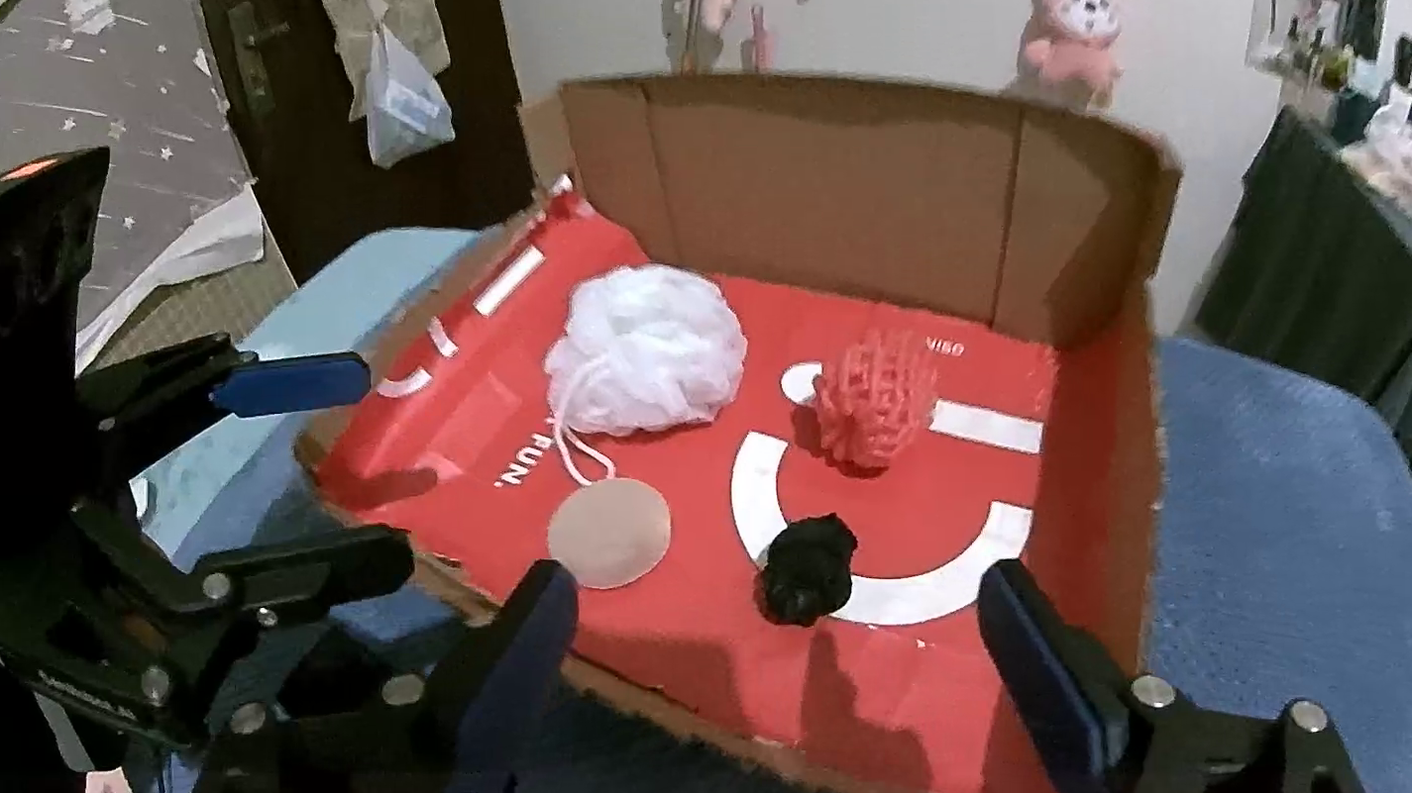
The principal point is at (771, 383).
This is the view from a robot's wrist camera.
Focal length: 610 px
(1) Where in 3D space is the red pompom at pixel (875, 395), relative to the camera? Use the camera axes x right, y down, z forward and give the answer in cm.
Solution: (3.9, -0.4, 23.5)
